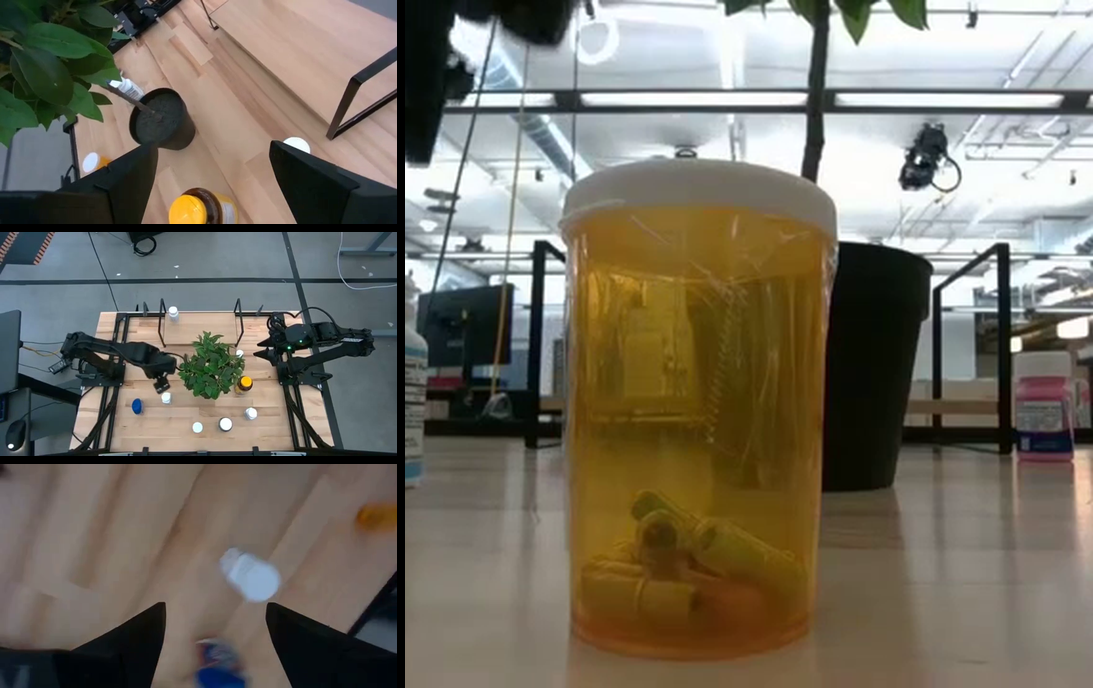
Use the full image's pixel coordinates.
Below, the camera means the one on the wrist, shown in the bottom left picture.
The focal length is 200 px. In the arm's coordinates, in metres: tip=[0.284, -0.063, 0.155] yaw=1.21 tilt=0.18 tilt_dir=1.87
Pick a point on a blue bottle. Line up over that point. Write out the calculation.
Blue bottle: pixel (218, 658)
Going straight down, the gripper lands at: (190, 562)
Error right in the image ≈ 0.031 m
Error up in the image ≈ -0.124 m
Image right, in the arm's axes = (cos(yaw), sin(yaw)) = (cos(1.21), sin(1.21)) = (0.353, 0.936)
Image up, in the arm's axes = (-sin(yaw), cos(yaw)) = (-0.936, 0.353)
Move = error right · image right + error up · image up = 0.031 · (0.353, 0.936) + (-0.124) · (-0.936, 0.353) = (0.127, -0.015) m
Goal = tip + move = (0.284, -0.063) + (0.127, -0.015) = (0.411, -0.078) m
Distance to move = √(0.127² + (-0.015)²) = 0.128 m
Lined up before the move (within 0.02 m)? 0.128 ≥ 0.02, so no
